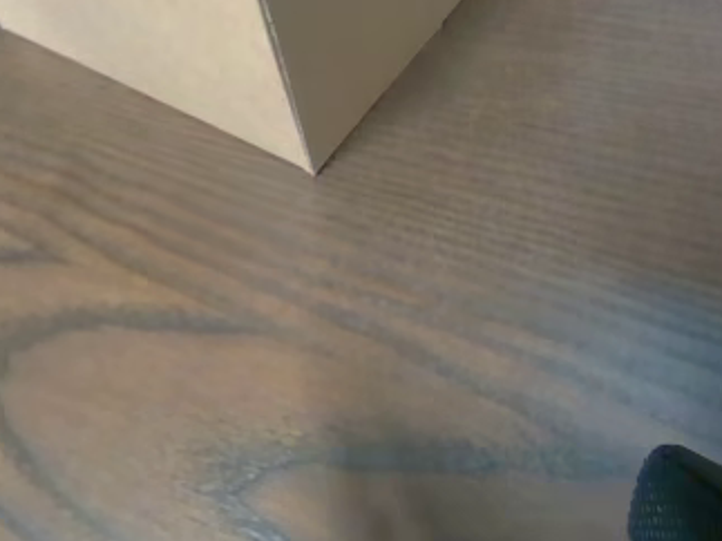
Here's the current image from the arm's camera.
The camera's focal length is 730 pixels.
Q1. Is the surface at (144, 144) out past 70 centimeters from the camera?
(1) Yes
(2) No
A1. 2

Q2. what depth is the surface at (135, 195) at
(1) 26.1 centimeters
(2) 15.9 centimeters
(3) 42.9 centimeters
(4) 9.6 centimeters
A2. 1

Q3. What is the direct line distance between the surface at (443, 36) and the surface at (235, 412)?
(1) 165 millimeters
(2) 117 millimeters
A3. 1

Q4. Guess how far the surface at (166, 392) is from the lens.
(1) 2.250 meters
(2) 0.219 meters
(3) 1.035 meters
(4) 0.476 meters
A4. 2

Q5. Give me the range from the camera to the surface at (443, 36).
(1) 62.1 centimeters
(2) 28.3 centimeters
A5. 2

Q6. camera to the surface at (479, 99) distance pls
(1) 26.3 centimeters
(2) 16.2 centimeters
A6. 1

